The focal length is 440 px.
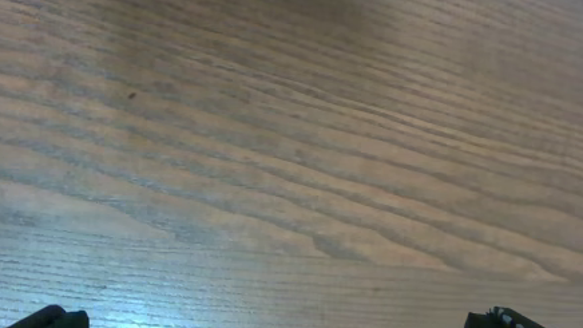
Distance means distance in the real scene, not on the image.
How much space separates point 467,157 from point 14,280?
0.27 meters

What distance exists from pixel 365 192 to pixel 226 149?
0.09 metres

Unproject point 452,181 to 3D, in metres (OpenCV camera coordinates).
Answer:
(0.104, 0.011, 0.284)

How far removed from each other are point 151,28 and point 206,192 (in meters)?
0.09

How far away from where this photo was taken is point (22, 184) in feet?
0.67

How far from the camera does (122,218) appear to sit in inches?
8.62

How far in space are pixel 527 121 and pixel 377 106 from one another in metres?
0.12

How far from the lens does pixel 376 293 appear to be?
0.27 metres

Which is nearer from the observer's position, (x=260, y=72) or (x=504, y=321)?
(x=504, y=321)

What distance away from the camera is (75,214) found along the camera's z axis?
21.2 cm

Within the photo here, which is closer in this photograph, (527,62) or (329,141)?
(329,141)

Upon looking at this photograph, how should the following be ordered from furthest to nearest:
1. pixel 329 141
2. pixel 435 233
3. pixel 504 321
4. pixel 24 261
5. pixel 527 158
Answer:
1. pixel 527 158
2. pixel 435 233
3. pixel 329 141
4. pixel 24 261
5. pixel 504 321

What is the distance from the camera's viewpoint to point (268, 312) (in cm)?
24.8

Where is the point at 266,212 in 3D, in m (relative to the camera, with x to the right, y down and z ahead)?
(-0.014, 0.027, 0.244)

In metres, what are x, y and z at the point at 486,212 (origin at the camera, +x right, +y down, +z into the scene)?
(0.131, 0.033, 0.295)

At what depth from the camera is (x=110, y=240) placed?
0.22 metres

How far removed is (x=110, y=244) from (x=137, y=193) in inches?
1.15

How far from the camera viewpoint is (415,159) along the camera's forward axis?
0.27 metres

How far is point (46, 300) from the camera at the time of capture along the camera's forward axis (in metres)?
0.21

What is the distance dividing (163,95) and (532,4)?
9.78 inches

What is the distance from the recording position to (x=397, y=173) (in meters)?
0.27

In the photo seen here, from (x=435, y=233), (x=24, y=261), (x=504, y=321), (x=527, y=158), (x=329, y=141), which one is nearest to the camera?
(x=504, y=321)

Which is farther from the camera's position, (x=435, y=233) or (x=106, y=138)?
(x=435, y=233)
